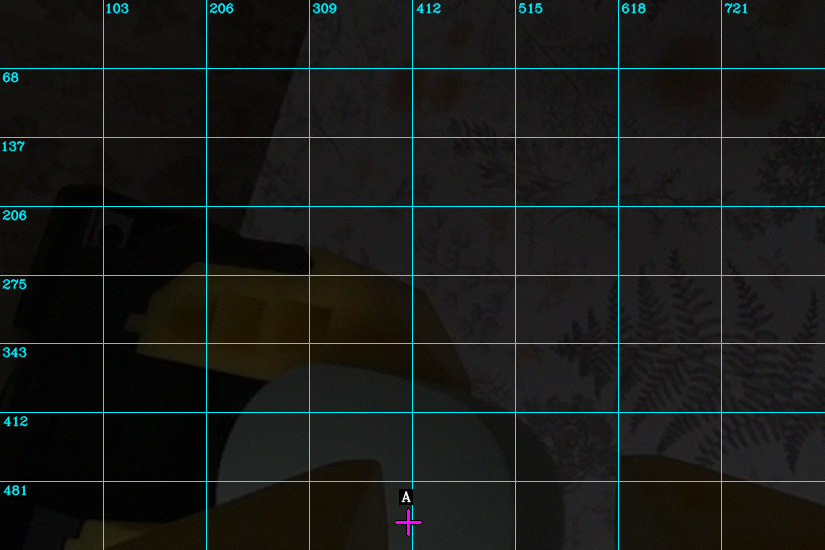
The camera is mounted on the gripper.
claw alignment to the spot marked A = 13 millimetres left, 31 millimetres down
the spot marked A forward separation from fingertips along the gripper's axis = 25 millimetres
